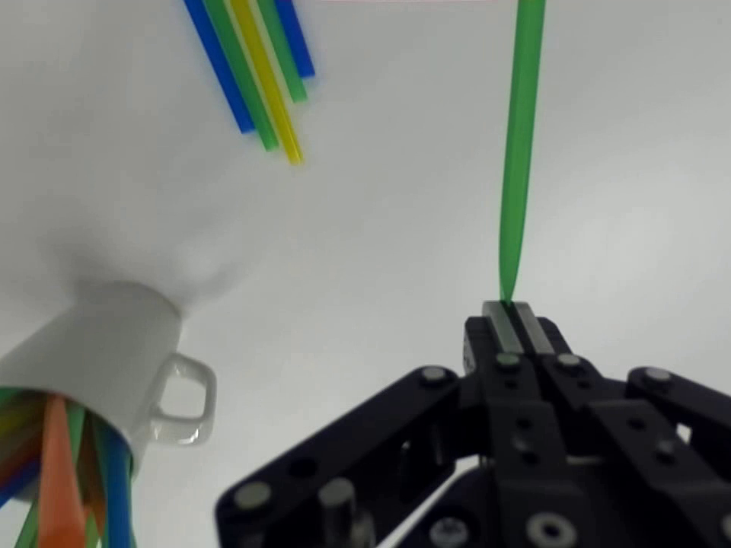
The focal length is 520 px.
The distance of the surface at (244, 144) from the surface at (386, 187) is about 81 mm.
Out of the surface at (386, 187) and the surface at (27, 297), the one further from the camera is the surface at (27, 297).
From where the picture was taken, the surface at (58, 292) is about 344 mm away.
The actual distance between the surface at (584, 269) and the surface at (27, 297) is close to 354 mm.
From the lens, the surface at (584, 269) is about 324 mm away.
From the viewpoint of this photo, the surface at (244, 144) is 290 mm away.
